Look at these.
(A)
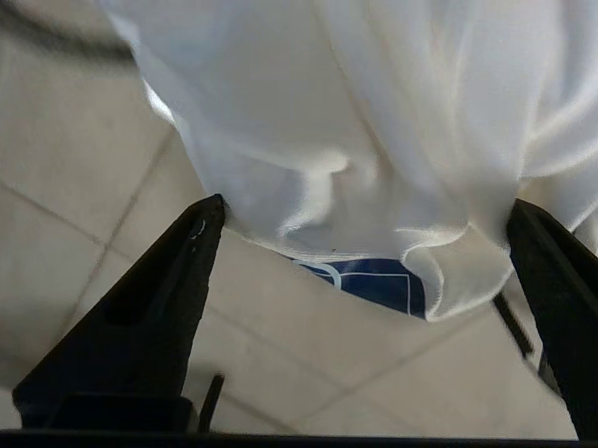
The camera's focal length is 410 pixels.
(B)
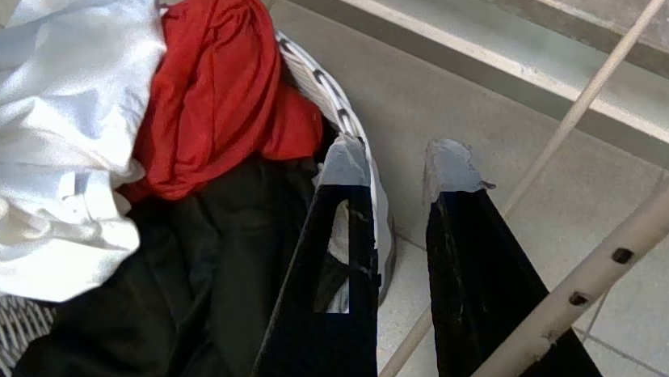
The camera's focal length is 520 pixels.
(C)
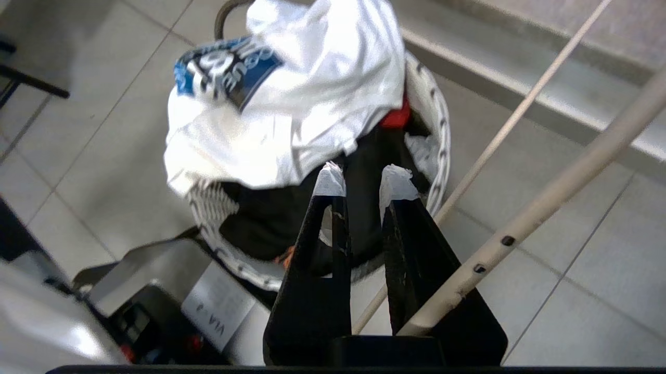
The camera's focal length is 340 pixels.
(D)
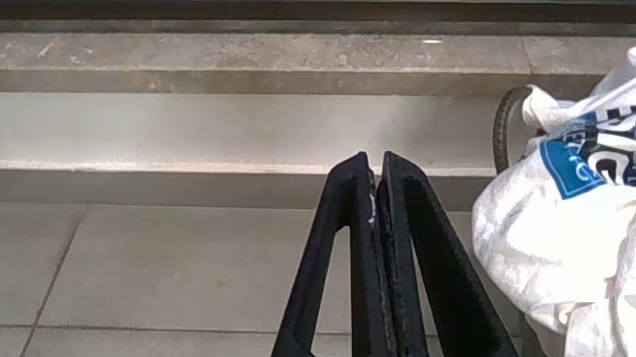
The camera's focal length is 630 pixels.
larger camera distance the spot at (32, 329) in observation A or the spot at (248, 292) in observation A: spot at (32, 329) in observation A
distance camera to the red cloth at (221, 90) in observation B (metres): 0.383
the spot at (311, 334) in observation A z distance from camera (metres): 0.796
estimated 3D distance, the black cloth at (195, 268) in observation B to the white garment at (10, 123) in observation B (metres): 0.162
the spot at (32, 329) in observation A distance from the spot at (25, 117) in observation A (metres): 0.526
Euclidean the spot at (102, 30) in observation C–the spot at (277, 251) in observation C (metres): 1.120
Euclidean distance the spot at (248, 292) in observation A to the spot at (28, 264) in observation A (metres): 0.431
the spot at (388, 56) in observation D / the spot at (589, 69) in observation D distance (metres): 0.268
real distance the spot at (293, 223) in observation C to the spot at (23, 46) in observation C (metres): 1.411
